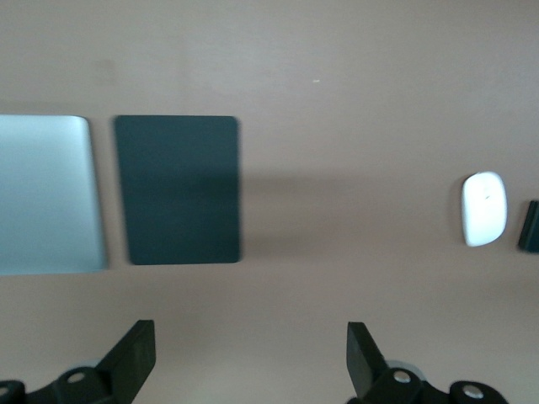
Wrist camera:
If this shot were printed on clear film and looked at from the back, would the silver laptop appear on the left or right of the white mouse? Right
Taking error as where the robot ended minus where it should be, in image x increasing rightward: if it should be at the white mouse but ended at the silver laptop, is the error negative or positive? Negative
